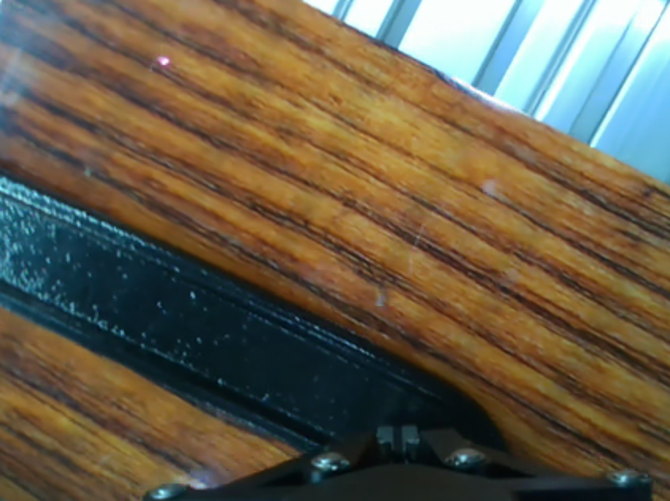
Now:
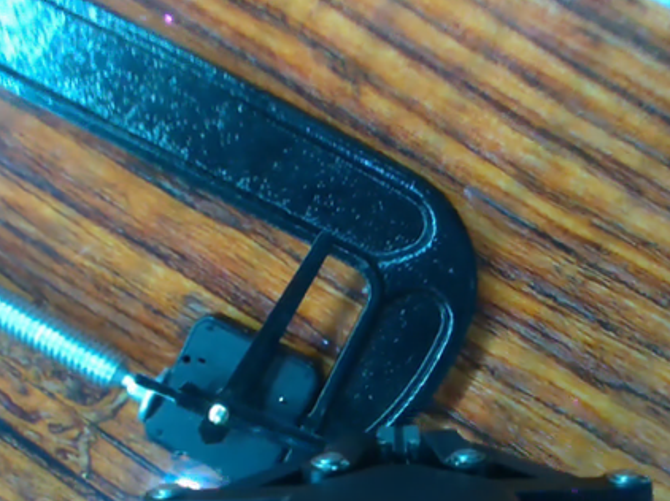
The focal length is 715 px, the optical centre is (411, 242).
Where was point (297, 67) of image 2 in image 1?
[321, 272]
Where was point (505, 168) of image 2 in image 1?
[544, 371]
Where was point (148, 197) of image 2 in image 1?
[167, 406]
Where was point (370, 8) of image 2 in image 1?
[396, 212]
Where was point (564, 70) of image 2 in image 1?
[603, 271]
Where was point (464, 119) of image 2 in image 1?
[498, 321]
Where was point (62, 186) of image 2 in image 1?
[78, 396]
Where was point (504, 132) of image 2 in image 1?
[541, 334]
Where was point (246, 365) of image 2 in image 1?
out of view
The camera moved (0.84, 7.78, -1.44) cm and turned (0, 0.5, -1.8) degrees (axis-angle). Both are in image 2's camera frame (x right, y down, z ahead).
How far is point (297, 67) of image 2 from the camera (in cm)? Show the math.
Same point in image 1: (321, 272)
Lens distortion: small
Without the rotation = (321, 272) rotated by (0, -0.5, 1.8) degrees = (314, 269)
Shift in y = 269 - 67 = 202 px
Pixels from centre = 269 - 242 = 27 px
Depth = (focal length · move down - pixels from centre · move ahead) / shift = (715 · 7.78 - 27 · (-1.44)) / 202 = (5562.7 - (-38.88)) / 202 = 5601.58 / 202 = 27.7 cm
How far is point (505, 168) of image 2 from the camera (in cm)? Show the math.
Same point in image 1: (544, 371)
Lens distortion: small
Without the rotation = (544, 371) rotated by (0, -0.5, 1.8) degrees = (533, 375)
Shift in y = 375 - 168 = 207 px
Pixels from centre = 375 - 242 = 133 px
Depth = (focal length · move down - pixels from centre · move ahead) / shift = (715 · 7.78 - 133 · (-1.44)) / 207 = (5562.7 - (-191.52)) / 207 = 5754.22 / 207 = 27.8 cm
